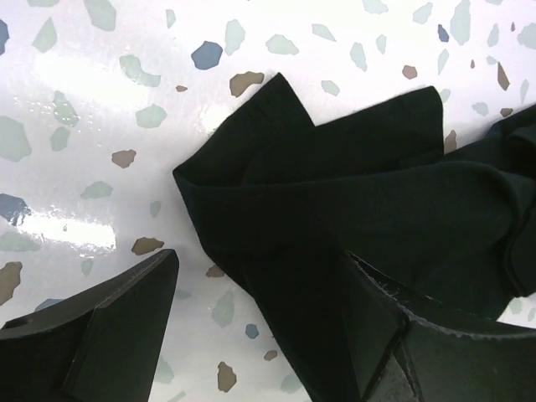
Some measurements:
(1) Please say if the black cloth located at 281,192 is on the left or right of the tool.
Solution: Right for the black cloth located at 281,192.
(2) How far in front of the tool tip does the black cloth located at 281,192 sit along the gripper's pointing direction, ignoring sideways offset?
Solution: It's 0.4 inches.
